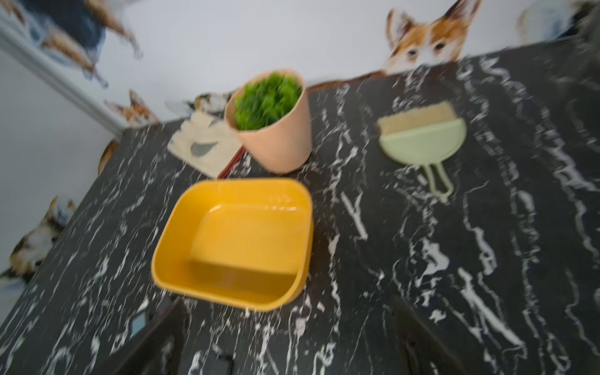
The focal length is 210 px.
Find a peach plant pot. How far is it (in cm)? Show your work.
Pixel: (280, 145)
Endpoints: (243, 145), (308, 100)
Size in the image = √((308 − 243)² + (145 − 100)²) = 79 px
Physical size ≈ 11.6 cm
Distance from the camera = focal length × physical size ÷ size in the image = 210 × 11.6 ÷ 79 = 30.8 cm
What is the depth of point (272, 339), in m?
0.279
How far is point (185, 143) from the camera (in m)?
0.554
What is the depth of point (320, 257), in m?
0.309
